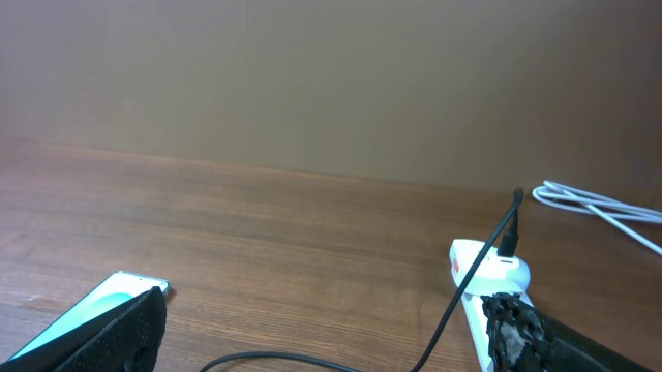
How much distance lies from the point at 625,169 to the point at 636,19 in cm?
24.6

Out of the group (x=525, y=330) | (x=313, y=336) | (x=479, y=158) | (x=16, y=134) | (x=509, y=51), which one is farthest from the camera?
(x=16, y=134)

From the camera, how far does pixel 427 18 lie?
0.515 meters

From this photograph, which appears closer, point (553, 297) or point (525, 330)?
point (525, 330)

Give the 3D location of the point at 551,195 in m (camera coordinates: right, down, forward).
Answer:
(0.399, 0.019, 0.593)

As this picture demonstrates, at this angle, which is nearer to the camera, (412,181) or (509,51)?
(509,51)

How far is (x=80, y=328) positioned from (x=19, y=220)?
517 mm

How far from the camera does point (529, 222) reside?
532mm

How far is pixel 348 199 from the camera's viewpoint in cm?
55.7

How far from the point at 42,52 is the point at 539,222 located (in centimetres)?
91.7

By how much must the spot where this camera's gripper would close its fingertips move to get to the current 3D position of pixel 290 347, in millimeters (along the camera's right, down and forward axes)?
(-33, 109, 201)

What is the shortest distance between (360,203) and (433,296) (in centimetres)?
21.6

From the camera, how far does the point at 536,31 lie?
1.661ft

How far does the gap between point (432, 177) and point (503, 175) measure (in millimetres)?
125

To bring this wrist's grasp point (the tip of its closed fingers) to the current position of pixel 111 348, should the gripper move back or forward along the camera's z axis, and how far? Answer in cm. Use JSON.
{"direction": "back", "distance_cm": 2.4}

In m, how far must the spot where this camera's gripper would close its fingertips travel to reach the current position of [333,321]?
0.251

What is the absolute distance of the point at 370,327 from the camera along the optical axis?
0.324 m

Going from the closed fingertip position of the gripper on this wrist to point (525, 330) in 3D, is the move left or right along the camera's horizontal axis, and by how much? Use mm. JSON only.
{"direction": "right", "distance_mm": 47}

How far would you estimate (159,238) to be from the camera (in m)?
0.427

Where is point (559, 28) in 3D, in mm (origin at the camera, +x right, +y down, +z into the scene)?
(349, -237, 501)

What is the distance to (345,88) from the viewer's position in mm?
575

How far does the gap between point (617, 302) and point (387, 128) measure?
391 millimetres

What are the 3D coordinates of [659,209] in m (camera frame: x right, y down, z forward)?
(0.600, 0.043, 0.602)

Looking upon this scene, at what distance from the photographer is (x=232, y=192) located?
21.71 inches

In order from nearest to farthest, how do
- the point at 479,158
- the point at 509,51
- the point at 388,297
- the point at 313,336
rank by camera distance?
1. the point at 313,336
2. the point at 388,297
3. the point at 509,51
4. the point at 479,158

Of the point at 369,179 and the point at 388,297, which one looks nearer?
the point at 388,297

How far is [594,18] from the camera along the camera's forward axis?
49.0 cm
